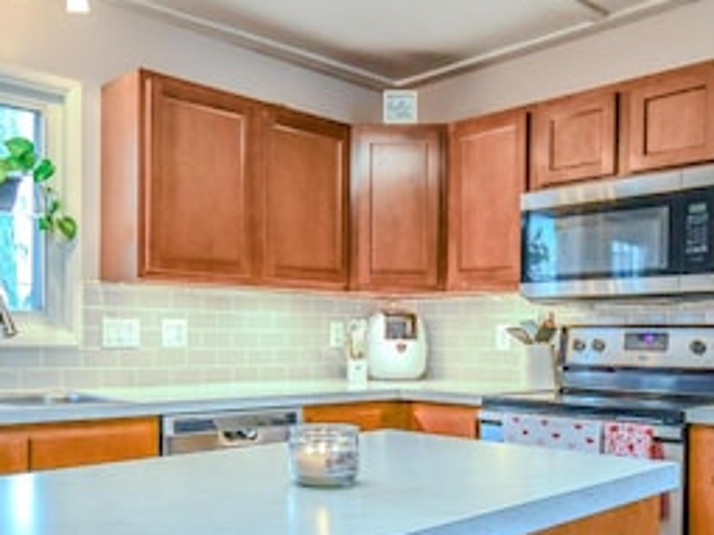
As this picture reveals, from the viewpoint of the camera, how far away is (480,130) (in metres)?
3.63

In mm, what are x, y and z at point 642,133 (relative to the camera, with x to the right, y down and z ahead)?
(1038, -478, 3080)

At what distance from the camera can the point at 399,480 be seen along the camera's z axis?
3.88ft

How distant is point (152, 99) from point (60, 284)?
77 centimetres

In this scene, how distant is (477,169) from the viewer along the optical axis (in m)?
3.62

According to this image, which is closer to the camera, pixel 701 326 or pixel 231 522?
pixel 231 522

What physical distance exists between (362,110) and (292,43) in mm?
646

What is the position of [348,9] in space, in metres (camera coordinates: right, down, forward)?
(-0.03, -1.02, 3.42)

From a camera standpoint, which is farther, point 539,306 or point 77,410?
point 539,306

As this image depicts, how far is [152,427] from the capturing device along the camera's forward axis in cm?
264

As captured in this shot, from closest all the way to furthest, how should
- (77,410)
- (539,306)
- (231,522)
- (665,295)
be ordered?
(231,522) < (77,410) < (665,295) < (539,306)

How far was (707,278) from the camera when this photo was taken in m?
2.79

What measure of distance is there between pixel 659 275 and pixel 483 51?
59.1 inches

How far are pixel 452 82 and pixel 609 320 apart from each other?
59.9 inches

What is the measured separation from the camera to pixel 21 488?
1.13 meters

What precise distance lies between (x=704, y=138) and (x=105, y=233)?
86.4 inches

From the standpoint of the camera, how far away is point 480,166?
3612 millimetres

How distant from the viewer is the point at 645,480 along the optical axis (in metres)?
1.25

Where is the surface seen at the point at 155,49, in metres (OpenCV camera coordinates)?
(-0.82, -0.87, 3.43)

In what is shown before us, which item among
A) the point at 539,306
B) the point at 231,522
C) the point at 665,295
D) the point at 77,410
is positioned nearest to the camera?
the point at 231,522

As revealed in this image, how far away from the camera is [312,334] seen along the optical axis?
3925 millimetres

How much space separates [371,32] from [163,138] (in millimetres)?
1101
